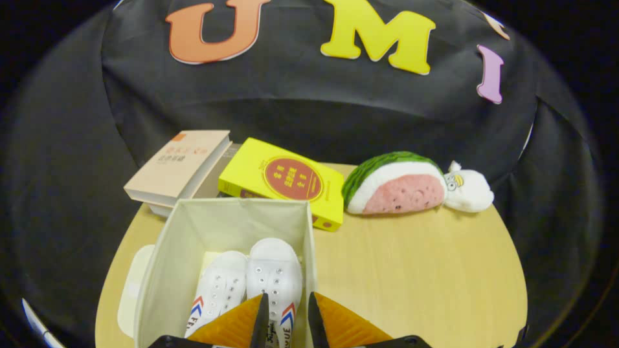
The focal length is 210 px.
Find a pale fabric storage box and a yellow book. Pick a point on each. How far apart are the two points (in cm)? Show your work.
Pale fabric storage box: pixel (213, 226), depth ≈ 31.5 cm
Yellow book: pixel (267, 173), depth ≈ 45.3 cm
Difference in the image plane ≈ 13.9 cm
Depth difference = 45.3 - 31.5 = 13.8 cm
Distance = √(difference in the image plane² + depth difference²) = √(13.9² + 13.8²) = 19.6 cm
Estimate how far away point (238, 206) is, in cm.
28.4
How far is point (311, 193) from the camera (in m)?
0.46
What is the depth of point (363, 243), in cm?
44.2
